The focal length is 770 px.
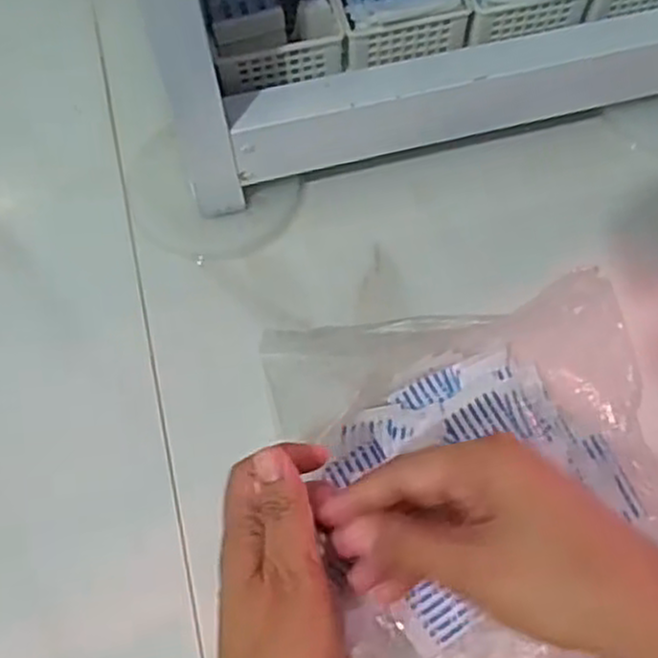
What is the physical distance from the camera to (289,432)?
0.433 metres

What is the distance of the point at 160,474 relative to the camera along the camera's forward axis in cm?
42.9

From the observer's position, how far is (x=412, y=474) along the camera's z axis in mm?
289

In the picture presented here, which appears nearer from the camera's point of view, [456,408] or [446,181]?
[456,408]

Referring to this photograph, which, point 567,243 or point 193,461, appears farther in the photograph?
point 567,243

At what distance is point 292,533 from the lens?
0.306 metres

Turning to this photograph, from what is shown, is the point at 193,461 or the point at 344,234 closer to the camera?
the point at 193,461

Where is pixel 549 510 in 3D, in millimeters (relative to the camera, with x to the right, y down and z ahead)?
(75, 62, 261)

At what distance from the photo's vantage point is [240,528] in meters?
0.319

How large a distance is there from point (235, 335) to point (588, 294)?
21.5cm

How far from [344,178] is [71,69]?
0.212 metres

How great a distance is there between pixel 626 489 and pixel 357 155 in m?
0.254

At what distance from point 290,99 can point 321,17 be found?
5.5 cm

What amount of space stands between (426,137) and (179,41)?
198 millimetres

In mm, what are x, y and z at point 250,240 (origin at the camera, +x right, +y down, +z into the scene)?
(-48, -55, 478)

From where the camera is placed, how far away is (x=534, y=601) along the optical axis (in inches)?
10.07

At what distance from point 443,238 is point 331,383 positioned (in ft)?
0.395

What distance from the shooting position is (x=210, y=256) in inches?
18.80

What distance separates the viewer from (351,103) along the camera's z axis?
1.369 ft

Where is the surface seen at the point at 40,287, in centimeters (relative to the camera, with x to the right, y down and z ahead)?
(-17.3, -2.5, 47.7)

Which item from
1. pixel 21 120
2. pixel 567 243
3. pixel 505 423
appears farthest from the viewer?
pixel 21 120

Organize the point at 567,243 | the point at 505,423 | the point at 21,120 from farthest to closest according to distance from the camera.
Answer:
the point at 21,120, the point at 567,243, the point at 505,423

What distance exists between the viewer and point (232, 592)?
0.989 feet
